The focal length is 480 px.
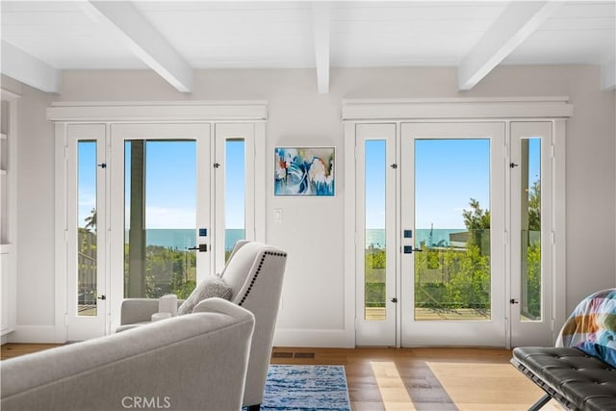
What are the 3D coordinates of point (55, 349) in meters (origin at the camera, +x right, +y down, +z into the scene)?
(-0.32, 0.18, 0.61)

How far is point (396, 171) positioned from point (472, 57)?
3.68 feet

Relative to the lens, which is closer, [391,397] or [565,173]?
[391,397]

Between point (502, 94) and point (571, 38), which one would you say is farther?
point (502, 94)

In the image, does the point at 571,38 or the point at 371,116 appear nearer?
the point at 571,38

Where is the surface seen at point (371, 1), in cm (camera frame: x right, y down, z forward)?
(38, -122, 288)

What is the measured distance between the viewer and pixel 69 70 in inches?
172

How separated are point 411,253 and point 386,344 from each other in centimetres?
83

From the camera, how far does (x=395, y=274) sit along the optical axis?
4.27 m

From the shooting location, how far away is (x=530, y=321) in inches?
165

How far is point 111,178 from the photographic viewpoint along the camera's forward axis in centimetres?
437

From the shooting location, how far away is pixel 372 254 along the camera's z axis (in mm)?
4285

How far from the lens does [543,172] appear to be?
421cm

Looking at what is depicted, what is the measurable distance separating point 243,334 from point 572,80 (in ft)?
14.4

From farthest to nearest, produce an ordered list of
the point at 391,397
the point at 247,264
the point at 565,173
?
the point at 565,173, the point at 391,397, the point at 247,264

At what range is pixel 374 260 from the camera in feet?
14.1

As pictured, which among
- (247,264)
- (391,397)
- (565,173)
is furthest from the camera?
(565,173)

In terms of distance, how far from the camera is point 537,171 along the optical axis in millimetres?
4238

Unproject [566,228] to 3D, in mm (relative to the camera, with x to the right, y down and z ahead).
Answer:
(2255, 202, 4188)

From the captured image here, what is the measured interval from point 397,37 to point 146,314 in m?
2.61

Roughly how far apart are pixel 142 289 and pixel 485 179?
3.23 meters

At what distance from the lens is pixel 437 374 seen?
347 centimetres

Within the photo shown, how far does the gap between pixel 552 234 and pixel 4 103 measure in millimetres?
5013
